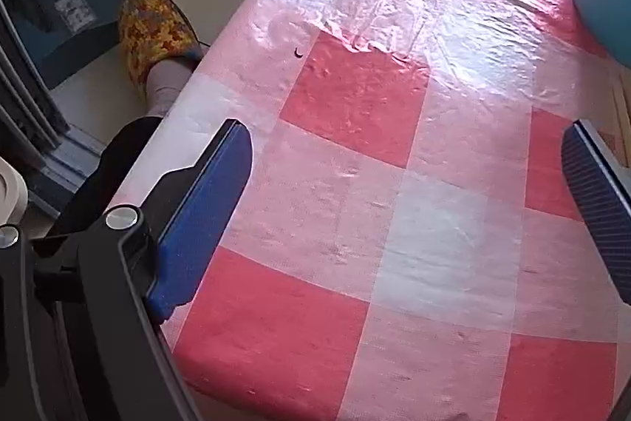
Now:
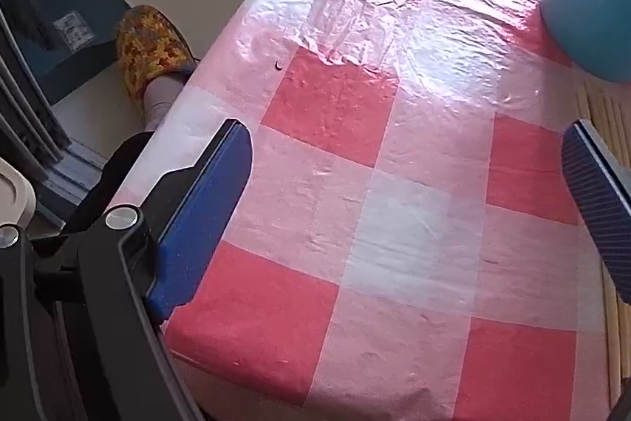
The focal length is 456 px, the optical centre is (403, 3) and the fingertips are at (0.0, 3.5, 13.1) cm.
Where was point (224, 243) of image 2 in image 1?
[236, 253]
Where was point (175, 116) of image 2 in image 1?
[181, 108]
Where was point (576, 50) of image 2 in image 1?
[612, 41]
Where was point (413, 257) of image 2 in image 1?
[446, 267]
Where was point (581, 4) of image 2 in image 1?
out of view
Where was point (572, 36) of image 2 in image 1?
[607, 26]
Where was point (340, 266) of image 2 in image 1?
[367, 280]
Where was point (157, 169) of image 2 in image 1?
[158, 167]
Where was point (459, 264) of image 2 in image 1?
[496, 275]
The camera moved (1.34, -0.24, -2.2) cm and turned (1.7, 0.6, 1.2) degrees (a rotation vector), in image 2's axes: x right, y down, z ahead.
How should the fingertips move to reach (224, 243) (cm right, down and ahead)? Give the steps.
Match in image 1: (236, 253)
Lens distortion: noticeable, but triangulation still works here
With the camera's turn undone = (236, 253) rotated by (-1.7, -0.6, -1.2) degrees = (233, 276)
Disparity in y = 276 - 243 = 33 px
Pixels from centre = 276 - 3 = 273 px
Depth = (focal length * move down - pixels from centre * move ahead) / disparity = (456 * (-0.24) - 273 * (-2.2)) / 33 = (-109.44 - (-600.6)) / 33 = 491.16 / 33 = 14.9 cm
Right of the camera: about -6.9 cm
Down from the camera: about 9.3 cm
Offset = (right, down, depth) - fingertips = (-6.9, 9.3, 14.9) - (0.0, 3.5, 13.1) = (-6.9, 5.8, 1.8) cm
Is that point where the fingertips would close? no
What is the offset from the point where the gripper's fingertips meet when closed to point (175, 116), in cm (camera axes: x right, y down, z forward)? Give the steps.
Match in image 1: (181, 108)
Lens distortion: too large to triangulate
Estimated depth: about 17.3 cm
Right of the camera: about -9.8 cm
Down from the camera: about 4.8 cm
Offset = (right, down, depth) - fingertips = (-9.8, 4.8, 17.3) - (0.0, 3.5, 13.1) = (-9.8, 1.3, 4.2) cm
Is that point where the fingertips would close? no
